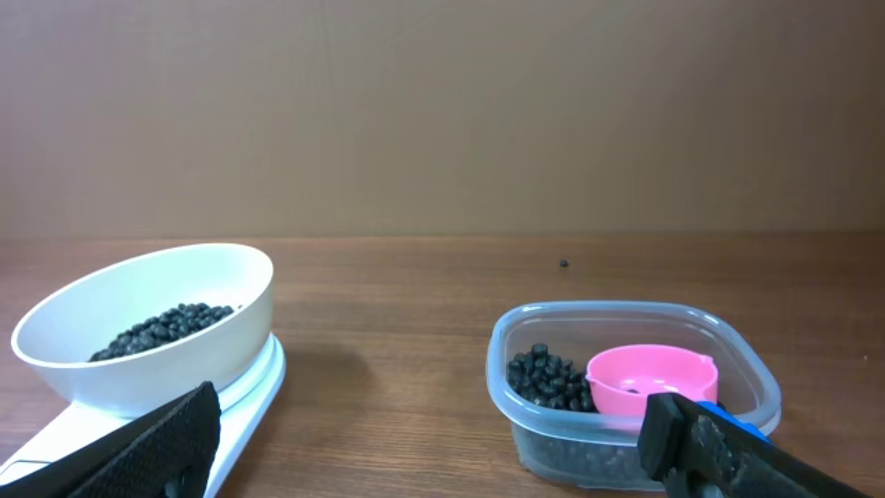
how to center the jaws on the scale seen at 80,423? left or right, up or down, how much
left 0.261 m, down 0.180 m

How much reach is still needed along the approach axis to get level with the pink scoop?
approx. 0.168 m

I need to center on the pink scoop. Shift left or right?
right

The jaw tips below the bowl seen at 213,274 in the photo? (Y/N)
Y

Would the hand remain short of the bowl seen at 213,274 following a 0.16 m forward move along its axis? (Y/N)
Y

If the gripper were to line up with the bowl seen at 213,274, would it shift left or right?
left

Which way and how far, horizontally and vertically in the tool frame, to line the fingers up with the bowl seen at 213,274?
left 0.204 m, down 0.118 m

